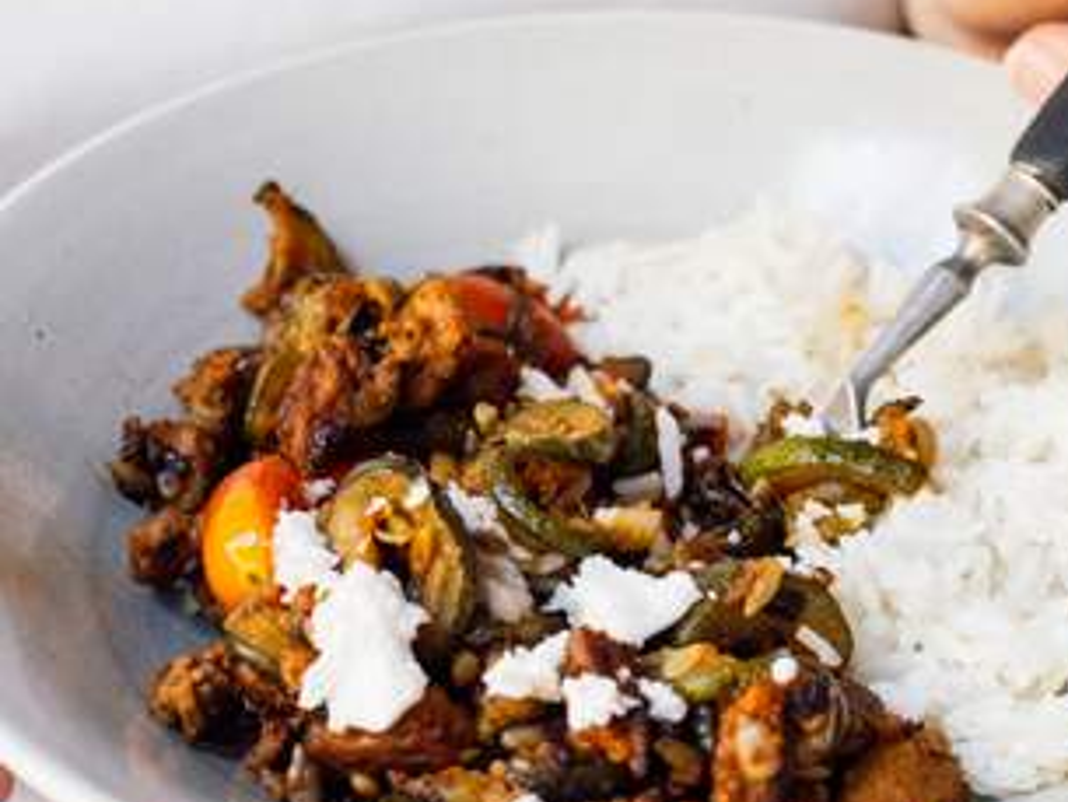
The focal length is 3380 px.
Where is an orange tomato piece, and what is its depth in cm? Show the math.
Location: (246, 527)
Endpoints: (222, 607), (271, 457)
Apparent size = √((271 - 222)² + (607 - 457)²) = 158 px
True size ≈ 2.9 cm
Depth = focal length · true size / apparent size = 3380 · 2.9 / 158 = 62.0 cm
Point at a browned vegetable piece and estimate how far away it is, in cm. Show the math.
Location: (831, 467)
Endpoints: (744, 460), (922, 474)
Apparent size = √((922 - 744)² + (474 - 460)²) = 179 px
True size ≈ 3.4 cm
Depth = focal length · true size / apparent size = 3380 · 3.4 / 179 = 64.2 cm
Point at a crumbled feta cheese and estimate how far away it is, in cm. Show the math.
Location: (362, 653)
Endpoints: (358, 726), (365, 565)
Apparent size = √((365 - 358)² + (726 - 565)²) = 161 px
True size ≈ 2.7 cm
Depth = focal length · true size / apparent size = 3380 · 2.7 / 161 = 56.7 cm
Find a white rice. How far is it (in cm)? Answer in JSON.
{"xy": [996, 509], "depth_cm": 65.0}
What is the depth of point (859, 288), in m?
0.72
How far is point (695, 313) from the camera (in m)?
0.72
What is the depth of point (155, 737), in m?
0.59
